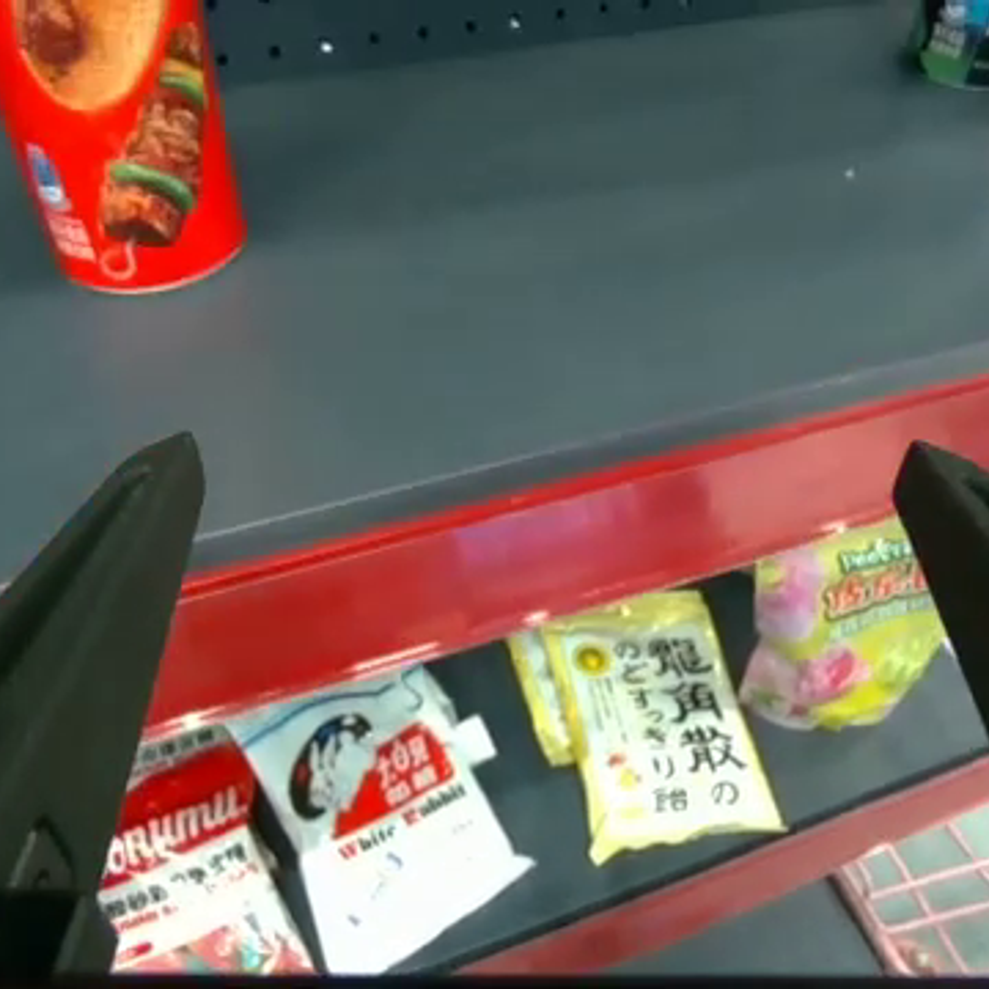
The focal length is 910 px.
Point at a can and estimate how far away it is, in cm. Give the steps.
Location: (94, 67)
Opposite edges: (14, 154), (222, 113)
Size in the image = sqrt((222 - 14)^2 + (154 - 113)^2) = 212 px
True size: about 6.5 cm
Distance = focal length * true size / size in the image = 910 * 6.5 / 212 = 27.9 cm
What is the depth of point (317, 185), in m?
0.36
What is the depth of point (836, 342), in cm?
28.3
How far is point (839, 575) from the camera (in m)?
0.56
